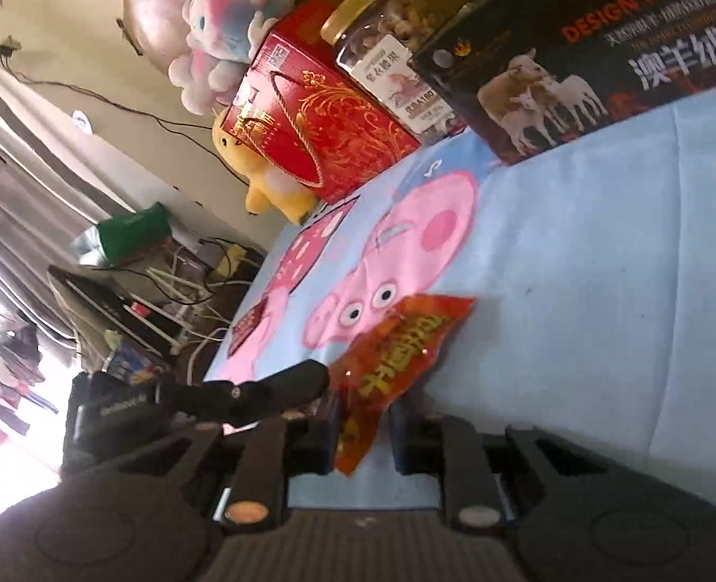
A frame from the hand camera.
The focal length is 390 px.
Which is the more distant of the spot at pixel 108,443 and the spot at pixel 84,129? -> The spot at pixel 84,129.
Give an estimate of the distance between the spot at pixel 568,436 and the spot at pixel 111,221. Measure in millimeters. No need to be exact. -> 921 mm.
Say the depth of the spot at pixel 568,436. Measure in millimeters. No need to be exact. -> 92 mm.
What distance is there between the spot at pixel 104,341 and the spot at pixel 611,23? Measure in millimeters. No need to be exact. -> 904 mm.
